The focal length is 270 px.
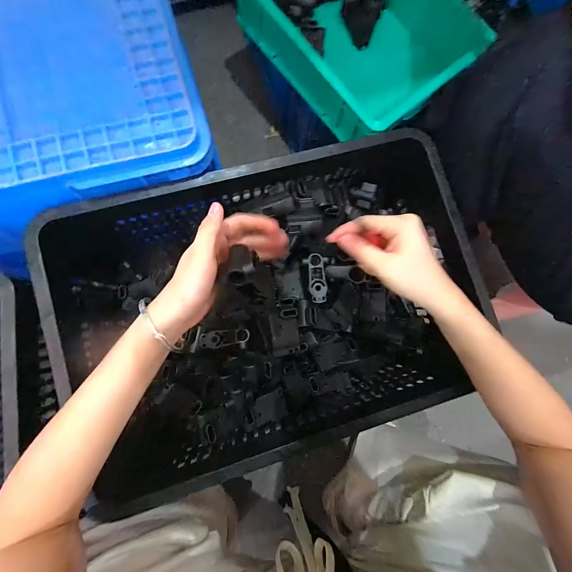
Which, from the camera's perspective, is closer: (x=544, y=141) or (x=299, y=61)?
(x=544, y=141)

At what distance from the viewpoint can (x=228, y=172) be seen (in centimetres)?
34.7

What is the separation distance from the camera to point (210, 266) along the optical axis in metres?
0.231

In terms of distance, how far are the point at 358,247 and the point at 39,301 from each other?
36.0 centimetres

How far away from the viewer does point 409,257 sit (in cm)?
24.5

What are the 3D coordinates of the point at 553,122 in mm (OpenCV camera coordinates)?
(328, -200, 327)

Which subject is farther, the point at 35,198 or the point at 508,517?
the point at 35,198

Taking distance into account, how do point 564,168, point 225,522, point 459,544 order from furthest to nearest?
point 225,522
point 564,168
point 459,544

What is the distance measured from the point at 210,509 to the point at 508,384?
498 millimetres

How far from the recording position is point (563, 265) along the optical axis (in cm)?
38.7

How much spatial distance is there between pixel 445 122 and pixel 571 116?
0.466ft

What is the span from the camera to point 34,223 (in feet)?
1.036

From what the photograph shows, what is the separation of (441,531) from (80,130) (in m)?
0.605

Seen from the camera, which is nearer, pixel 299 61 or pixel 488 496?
pixel 488 496

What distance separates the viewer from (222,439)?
1.202ft

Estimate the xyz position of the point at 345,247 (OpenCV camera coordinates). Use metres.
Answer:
(0.059, -0.038, 0.261)

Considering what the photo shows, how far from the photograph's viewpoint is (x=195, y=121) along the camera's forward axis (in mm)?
313

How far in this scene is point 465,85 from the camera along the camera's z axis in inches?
14.69

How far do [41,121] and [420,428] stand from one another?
83.0cm

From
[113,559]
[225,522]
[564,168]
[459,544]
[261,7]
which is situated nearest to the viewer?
[113,559]

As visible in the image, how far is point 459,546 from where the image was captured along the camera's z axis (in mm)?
285

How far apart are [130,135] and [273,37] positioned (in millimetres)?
289

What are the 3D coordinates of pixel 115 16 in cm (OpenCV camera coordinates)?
(-19.7, -31.3, 30.9)
